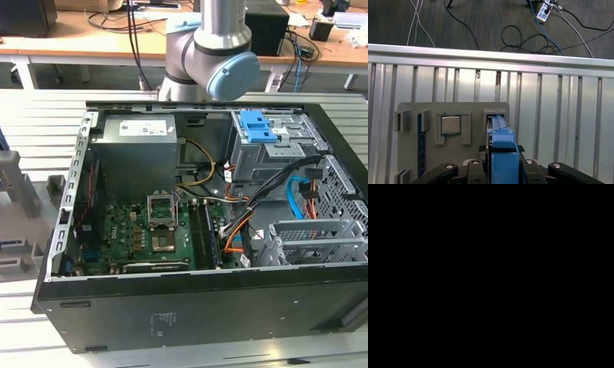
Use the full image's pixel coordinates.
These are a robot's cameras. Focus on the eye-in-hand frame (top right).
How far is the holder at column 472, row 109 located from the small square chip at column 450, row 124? 4.7 centimeters
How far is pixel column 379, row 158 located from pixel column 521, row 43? 110.2 centimeters
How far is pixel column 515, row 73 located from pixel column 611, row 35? 132.4 centimeters
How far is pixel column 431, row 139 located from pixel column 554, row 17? 126.1 centimeters
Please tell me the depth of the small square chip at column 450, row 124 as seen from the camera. 27.2 centimeters
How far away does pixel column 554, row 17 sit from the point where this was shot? 116.2 centimeters
